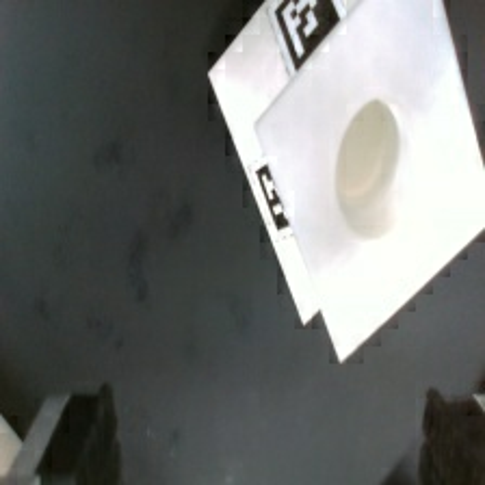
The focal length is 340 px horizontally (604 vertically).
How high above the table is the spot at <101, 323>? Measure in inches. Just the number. 0.0
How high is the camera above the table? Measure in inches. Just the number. 6.7
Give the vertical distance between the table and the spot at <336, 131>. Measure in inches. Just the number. 2.5
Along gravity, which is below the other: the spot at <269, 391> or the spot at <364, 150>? spot at <269, 391>
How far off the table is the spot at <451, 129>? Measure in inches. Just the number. 2.5
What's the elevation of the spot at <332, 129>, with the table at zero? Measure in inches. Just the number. 2.6
